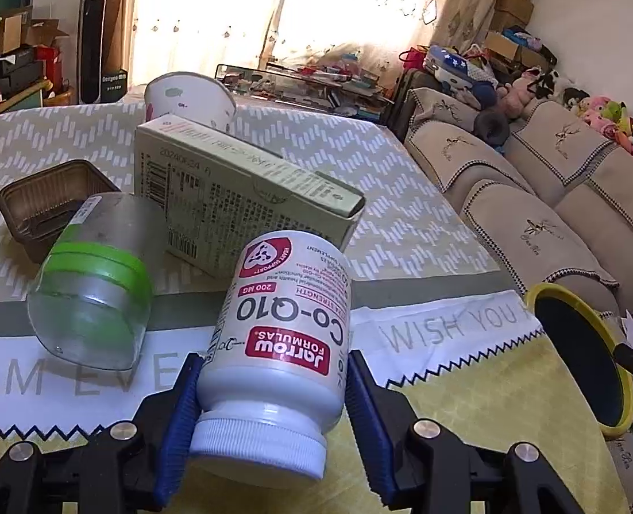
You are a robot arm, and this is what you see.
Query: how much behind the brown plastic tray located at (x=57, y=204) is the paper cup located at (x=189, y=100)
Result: The paper cup located at (x=189, y=100) is farther by 4.6 centimeters.
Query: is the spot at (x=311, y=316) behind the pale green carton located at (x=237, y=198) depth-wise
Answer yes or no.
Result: no
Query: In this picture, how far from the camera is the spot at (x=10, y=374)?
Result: That's 10.7 centimeters.
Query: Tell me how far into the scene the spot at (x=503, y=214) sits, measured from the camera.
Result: That's 128.5 centimeters.
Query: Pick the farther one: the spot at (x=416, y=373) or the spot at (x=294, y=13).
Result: The farther one is the spot at (x=294, y=13).
